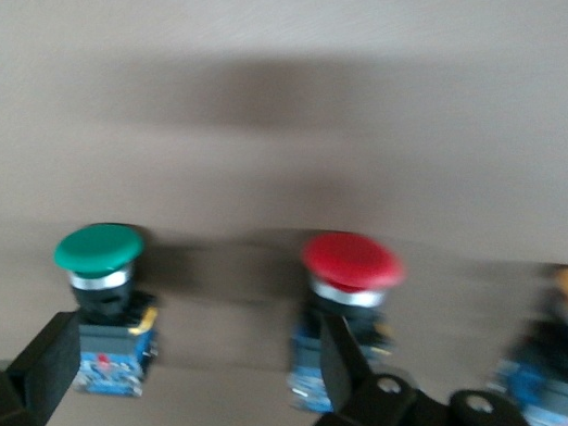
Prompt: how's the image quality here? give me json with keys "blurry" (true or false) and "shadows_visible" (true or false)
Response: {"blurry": true, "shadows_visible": true}

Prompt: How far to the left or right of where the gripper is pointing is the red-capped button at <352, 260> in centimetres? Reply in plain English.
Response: The left/right gap between the gripper fingers and the red-capped button at <352, 260> measures 5.9 cm to the right.

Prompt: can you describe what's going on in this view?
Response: a few push buttons on blue bases sit on a plain pale surface, one with a green cap and one with a red cap, plus another partly cut off at the right edge. the black fingers of a gripper reach in from the bottom of the frame.

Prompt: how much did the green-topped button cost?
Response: can't tell from a photo

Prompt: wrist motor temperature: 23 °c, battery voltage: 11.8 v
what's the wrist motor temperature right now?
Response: the wrist motor is at 23 °c.

